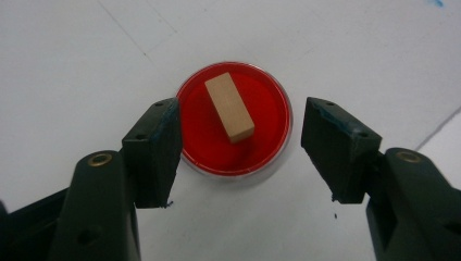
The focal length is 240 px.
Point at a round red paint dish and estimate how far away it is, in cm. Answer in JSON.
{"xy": [221, 159], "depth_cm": 14.5}
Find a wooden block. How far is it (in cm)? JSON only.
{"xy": [223, 91], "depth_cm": 13.1}
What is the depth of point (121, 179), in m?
0.065
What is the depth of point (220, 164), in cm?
14.5
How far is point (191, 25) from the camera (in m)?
0.186
